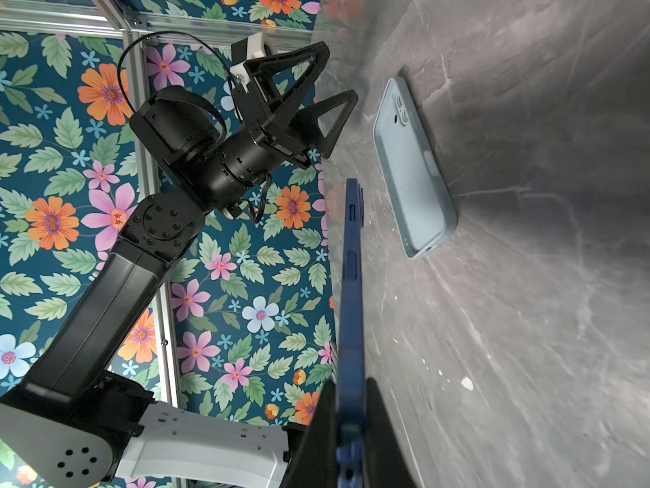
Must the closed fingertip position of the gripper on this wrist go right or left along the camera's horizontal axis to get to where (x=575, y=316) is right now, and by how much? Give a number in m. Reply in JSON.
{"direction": "right", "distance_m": 0.109}

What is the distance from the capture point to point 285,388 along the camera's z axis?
75.6cm

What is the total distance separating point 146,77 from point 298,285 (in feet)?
1.864

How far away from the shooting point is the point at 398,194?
0.274m

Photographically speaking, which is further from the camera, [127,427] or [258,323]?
[258,323]

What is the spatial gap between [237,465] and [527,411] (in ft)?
1.152

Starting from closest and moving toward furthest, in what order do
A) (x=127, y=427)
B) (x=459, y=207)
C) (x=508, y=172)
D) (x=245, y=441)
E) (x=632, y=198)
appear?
1. (x=632, y=198)
2. (x=508, y=172)
3. (x=459, y=207)
4. (x=127, y=427)
5. (x=245, y=441)

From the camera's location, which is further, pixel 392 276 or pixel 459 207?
pixel 392 276

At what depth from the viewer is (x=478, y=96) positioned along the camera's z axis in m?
0.160

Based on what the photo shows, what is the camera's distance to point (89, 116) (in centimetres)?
62.8

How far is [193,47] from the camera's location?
2.149 feet

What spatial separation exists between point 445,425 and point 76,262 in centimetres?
77.9

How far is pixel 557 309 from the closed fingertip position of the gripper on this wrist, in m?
0.113

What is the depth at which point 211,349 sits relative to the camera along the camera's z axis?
716 millimetres

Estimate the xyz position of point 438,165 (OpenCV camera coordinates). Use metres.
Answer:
(0.090, -0.058, 0.207)

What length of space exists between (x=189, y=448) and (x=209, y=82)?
0.684 meters

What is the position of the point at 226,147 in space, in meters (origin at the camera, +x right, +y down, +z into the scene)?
(-0.106, -0.099, 0.304)

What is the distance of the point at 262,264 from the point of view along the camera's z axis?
2.384 feet

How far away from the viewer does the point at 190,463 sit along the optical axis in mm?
346

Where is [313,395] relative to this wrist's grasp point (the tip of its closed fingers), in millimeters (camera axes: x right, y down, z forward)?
(-34, 343, 677)

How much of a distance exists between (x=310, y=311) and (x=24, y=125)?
0.720 m

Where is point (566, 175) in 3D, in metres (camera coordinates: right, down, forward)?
(0.110, -0.029, 0.115)

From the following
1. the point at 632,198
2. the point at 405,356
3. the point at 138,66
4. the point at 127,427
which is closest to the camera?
the point at 632,198

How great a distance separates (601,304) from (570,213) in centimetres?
3.8

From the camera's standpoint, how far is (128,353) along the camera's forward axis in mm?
683

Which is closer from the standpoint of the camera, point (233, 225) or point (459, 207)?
point (459, 207)

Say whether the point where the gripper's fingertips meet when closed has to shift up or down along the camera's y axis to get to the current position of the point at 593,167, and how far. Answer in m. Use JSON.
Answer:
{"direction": "up", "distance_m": 0.078}
